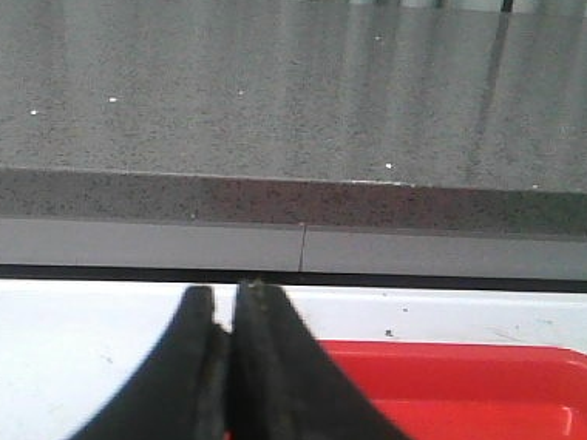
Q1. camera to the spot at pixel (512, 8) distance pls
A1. 1203 millimetres

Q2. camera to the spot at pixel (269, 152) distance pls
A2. 613 millimetres

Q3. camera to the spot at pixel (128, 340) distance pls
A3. 533 millimetres

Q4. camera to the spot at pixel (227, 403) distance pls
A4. 109 millimetres

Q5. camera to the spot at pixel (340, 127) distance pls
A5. 679 millimetres

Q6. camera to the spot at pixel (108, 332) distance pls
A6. 539 millimetres

